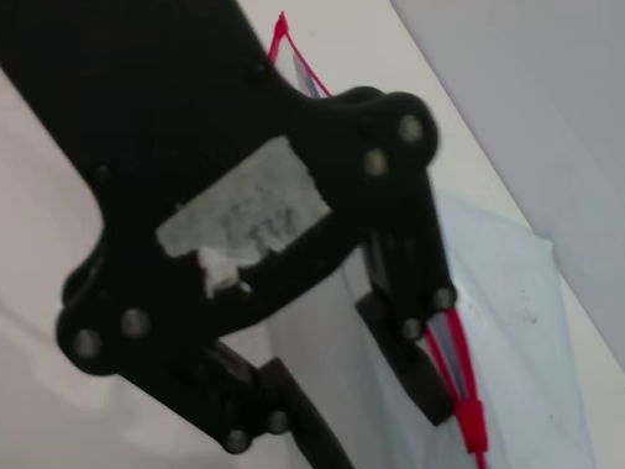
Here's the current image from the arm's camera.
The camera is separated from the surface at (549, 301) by 0.401 metres.
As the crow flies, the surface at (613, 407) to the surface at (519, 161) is 0.148 metres.
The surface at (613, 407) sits 0.377 metres from the camera.
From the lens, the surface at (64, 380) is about 0.261 metres away.
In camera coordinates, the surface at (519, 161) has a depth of 0.439 metres.
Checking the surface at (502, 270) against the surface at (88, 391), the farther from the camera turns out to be the surface at (502, 270).
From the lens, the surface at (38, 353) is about 0.263 metres away.
